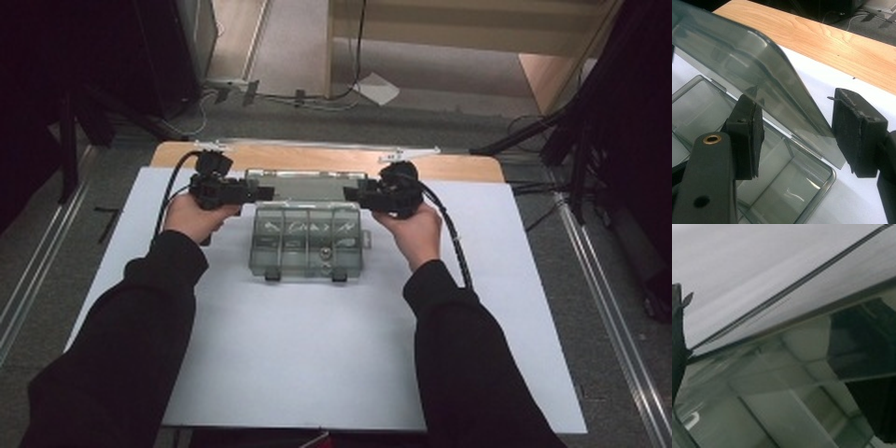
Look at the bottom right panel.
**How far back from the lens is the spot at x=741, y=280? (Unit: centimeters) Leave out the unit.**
23.3

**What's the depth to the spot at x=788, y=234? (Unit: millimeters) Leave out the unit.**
278

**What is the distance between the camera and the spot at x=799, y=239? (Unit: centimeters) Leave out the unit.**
28.1

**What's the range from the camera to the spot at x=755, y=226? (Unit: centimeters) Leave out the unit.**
26.4

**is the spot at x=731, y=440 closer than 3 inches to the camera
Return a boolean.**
false

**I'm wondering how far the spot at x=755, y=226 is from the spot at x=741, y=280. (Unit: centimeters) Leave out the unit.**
5.7

